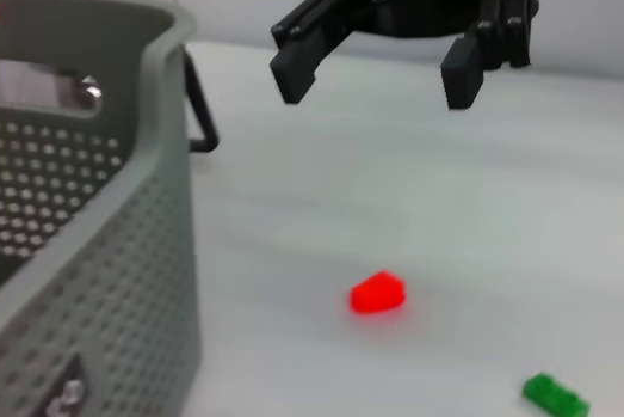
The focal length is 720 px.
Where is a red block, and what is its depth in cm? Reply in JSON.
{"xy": [380, 294], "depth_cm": 45.5}
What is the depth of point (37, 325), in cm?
22.6
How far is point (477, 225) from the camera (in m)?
0.548
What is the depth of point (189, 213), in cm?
35.2
